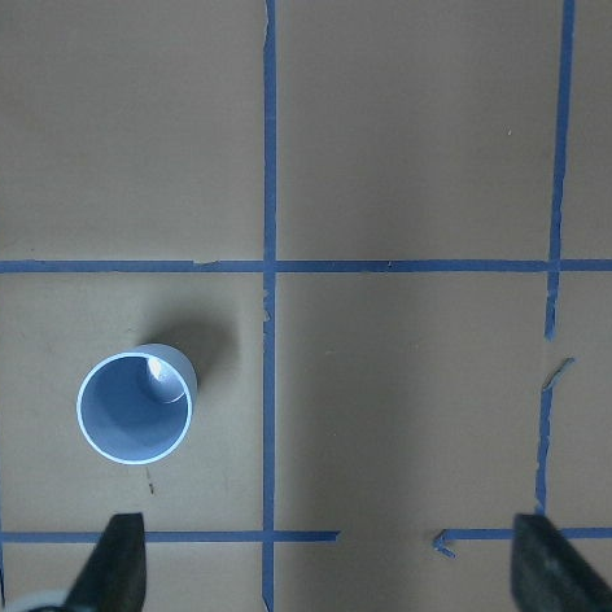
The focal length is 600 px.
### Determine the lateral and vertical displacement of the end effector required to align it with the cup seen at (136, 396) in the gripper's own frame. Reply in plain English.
Aligning the claw with the cup seen at (136, 396) in the gripper's frame takes 13.3 centimeters to the left and 5.1 centimeters down.

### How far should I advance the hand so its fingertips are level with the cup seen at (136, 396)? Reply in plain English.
The approach-axis offset between the TCP and the cup seen at (136, 396) is 35.0 centimeters.

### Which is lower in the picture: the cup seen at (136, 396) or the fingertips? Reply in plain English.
The fingertips are lower in the picture.

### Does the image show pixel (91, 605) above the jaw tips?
No.

